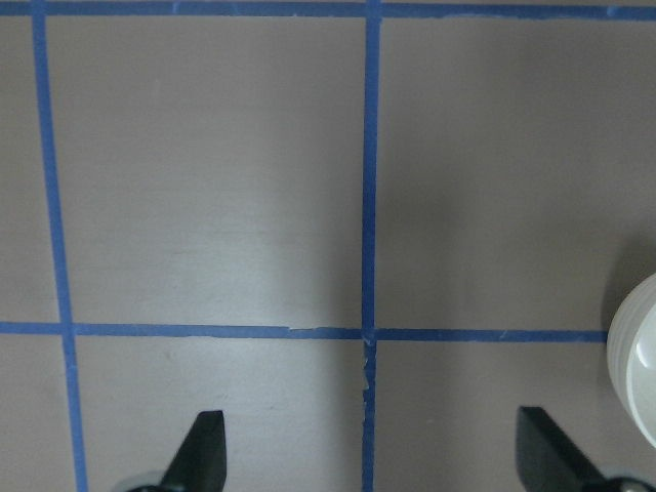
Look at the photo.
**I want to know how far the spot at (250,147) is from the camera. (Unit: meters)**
0.352 m from the camera.

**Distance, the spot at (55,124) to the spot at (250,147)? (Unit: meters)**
They're about 0.145 m apart.

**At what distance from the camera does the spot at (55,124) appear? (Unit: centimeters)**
Its depth is about 35.1 cm.

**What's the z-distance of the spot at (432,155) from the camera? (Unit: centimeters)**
Looks like 35.1 cm.

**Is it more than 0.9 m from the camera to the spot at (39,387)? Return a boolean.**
false

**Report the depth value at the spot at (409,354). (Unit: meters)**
That's 0.375 m.

